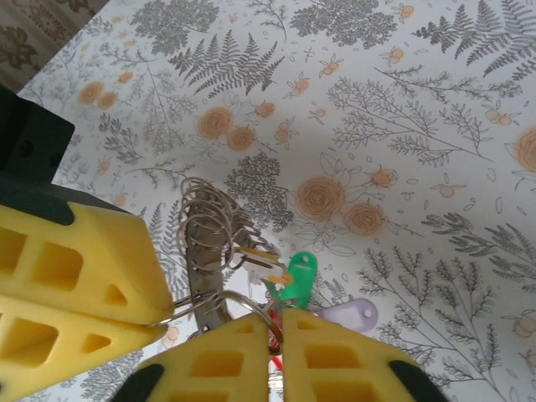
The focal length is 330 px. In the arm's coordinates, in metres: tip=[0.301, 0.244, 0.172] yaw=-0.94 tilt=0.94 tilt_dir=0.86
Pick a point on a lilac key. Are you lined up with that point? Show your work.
Lilac key: pixel (356, 314)
Going straight down, the gripper lands at: (338, 347)
Error right in the picture ≈ 0.015 m
Error up in the picture ≈ 0.021 m
Picture right, in the arm's axes = (cos(yaw), sin(yaw)) = (cos(-0.94), sin(-0.94)) = (0.590, -0.808)
Picture up, in the arm's axes = (-sin(yaw), cos(yaw)) = (0.808, 0.590)
Move = error right × picture right + error up × picture up = 0.015 × (0.590, -0.808) + 0.021 × (0.808, 0.590) = (0.026, 0.000) m
Target = tip + move = (0.301, 0.244) + (0.026, 0.000) = (0.327, 0.244) m
Length of the move = √(0.026² + 0.000²) = 0.026 m
Lined up (within 0.02 m)? 0.026 ≥ 0.02, so no
